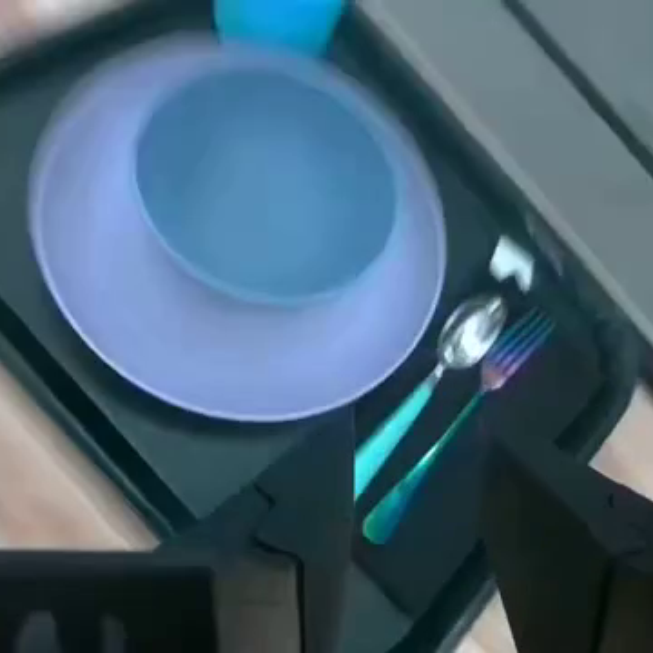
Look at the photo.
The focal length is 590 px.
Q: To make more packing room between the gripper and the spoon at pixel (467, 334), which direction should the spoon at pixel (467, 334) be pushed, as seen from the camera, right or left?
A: right
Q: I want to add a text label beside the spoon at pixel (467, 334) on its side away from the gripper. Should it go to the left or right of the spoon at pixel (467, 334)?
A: right
